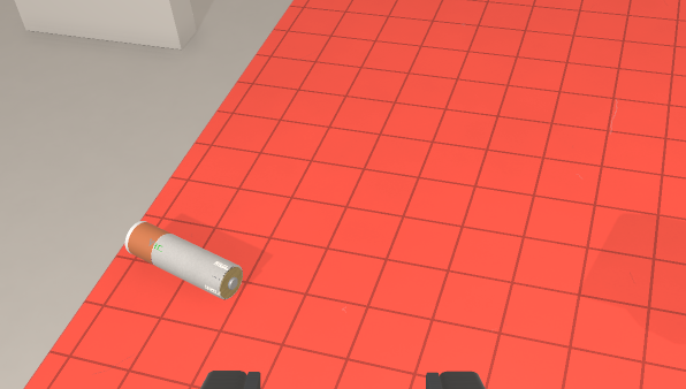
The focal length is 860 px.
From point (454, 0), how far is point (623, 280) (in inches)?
8.50

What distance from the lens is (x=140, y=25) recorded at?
2035 millimetres

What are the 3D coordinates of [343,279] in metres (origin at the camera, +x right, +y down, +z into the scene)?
(0.000, 0.033, 0.336)

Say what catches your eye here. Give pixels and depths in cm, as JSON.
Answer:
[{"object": "battery", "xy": [184, 259], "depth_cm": 33.2}]

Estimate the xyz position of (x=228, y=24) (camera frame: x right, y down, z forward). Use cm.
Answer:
(-28.0, -41.5, 211.7)

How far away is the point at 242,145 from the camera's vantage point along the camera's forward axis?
40.2cm

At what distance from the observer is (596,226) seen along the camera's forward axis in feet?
1.133

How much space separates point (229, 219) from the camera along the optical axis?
0.366 m

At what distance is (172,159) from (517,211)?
1.460 metres

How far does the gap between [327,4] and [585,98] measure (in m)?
0.161

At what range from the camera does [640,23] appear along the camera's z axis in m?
0.450

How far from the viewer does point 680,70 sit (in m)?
0.417

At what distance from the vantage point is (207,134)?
1.348 ft

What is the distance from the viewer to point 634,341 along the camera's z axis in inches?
11.93
